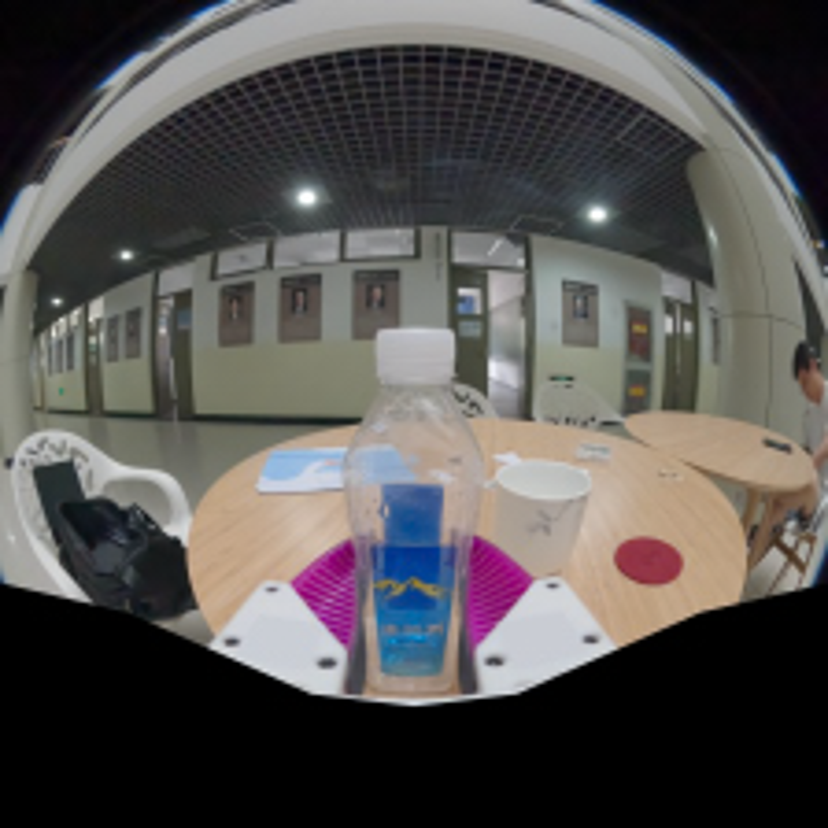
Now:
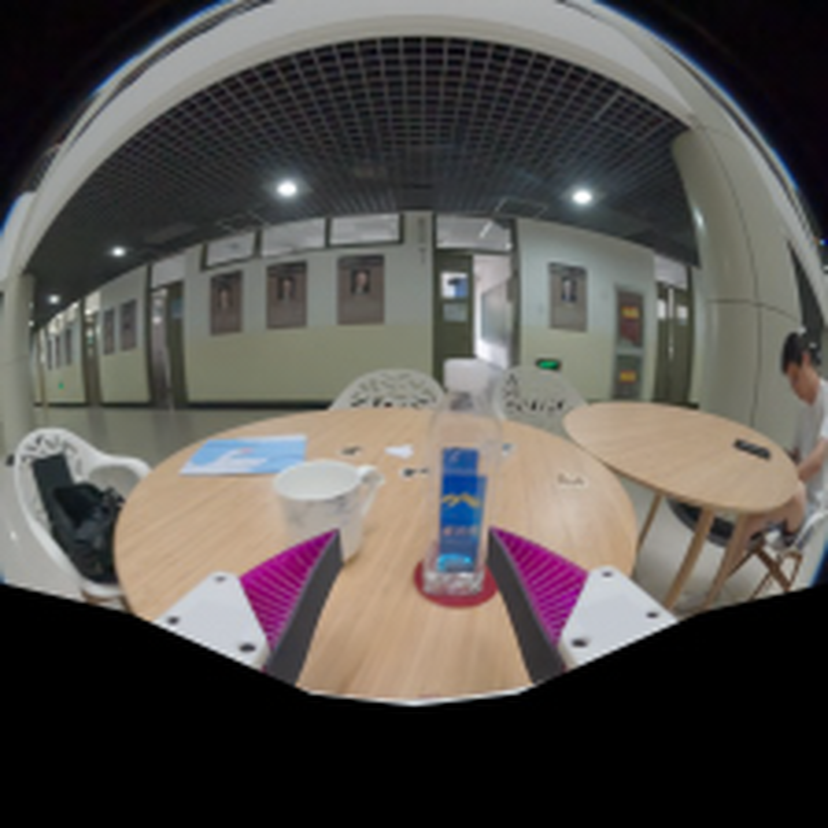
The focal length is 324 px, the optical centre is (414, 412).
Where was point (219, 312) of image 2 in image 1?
[229, 323]
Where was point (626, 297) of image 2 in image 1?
[635, 313]
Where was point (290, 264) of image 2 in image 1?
[304, 276]
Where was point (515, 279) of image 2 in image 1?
[529, 295]
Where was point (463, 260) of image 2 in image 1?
[479, 276]
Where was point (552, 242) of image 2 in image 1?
[567, 258]
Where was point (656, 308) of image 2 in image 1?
[663, 323]
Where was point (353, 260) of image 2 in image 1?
[368, 274]
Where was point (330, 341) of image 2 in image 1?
[343, 358]
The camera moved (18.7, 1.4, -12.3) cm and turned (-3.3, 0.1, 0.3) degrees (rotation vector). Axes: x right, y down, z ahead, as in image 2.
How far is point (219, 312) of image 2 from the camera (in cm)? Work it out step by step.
In image 1: (229, 323)
Lens distortion: too large to triangulate
Estimated depth ≈ 376.4 cm
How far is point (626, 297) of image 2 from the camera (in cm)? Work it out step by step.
In image 1: (635, 313)
Lens distortion: too large to triangulate
Estimated depth ≈ 402.0 cm
